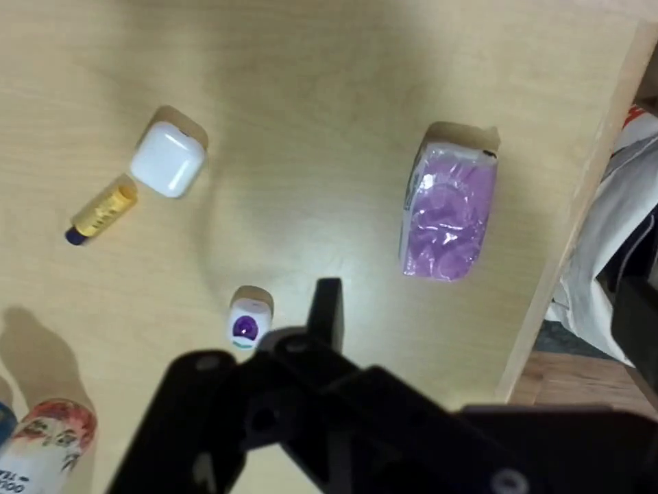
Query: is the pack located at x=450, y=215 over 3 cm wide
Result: Yes
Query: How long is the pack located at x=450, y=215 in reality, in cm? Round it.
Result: 11 cm
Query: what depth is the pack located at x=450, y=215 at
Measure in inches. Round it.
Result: 16 in
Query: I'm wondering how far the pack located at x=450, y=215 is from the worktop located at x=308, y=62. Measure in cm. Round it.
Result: 16 cm
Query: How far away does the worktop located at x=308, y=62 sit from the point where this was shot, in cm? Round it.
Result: 37 cm
